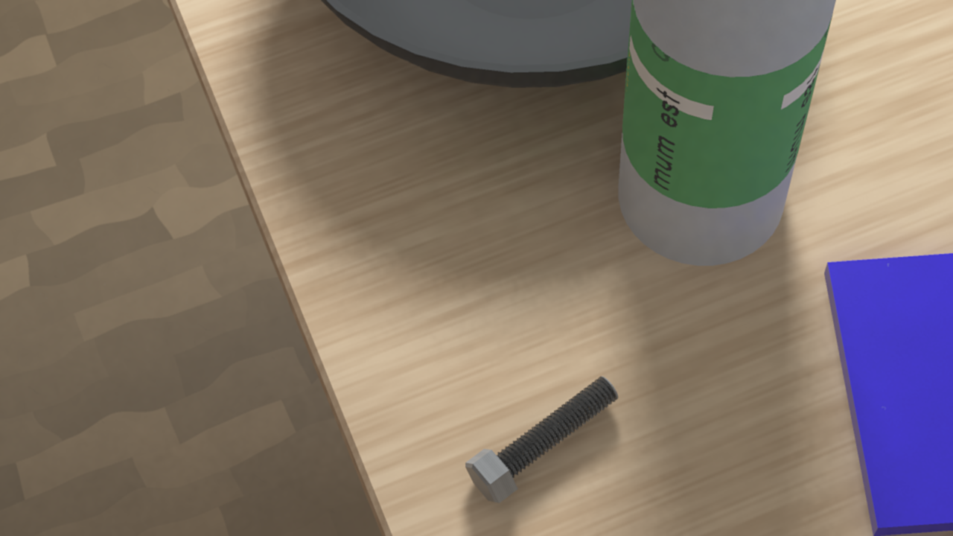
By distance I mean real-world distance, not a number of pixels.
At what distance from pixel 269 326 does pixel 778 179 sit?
109.1 cm

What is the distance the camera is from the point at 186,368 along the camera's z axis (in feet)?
5.14

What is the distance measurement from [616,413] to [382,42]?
152mm

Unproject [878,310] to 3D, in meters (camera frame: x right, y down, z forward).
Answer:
(0.137, 0.014, 0.556)

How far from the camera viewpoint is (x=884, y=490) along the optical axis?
0.53 metres

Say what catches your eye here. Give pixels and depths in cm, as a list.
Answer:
- bolt [537, 441]: 53.3 cm

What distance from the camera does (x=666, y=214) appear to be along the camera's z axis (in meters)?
0.55

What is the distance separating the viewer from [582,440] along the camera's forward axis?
54.6cm

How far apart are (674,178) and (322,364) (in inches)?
5.39

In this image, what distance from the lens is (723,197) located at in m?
0.53

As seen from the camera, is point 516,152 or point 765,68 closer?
point 765,68

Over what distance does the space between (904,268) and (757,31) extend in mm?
144

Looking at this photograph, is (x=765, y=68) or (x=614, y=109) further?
(x=614, y=109)

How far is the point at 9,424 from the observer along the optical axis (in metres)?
1.54

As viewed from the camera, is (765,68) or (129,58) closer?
(765,68)

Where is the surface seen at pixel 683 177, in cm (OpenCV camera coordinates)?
(6.7, -2.9, 52.8)

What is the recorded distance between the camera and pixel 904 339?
0.55 m

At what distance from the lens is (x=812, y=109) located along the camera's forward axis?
605mm
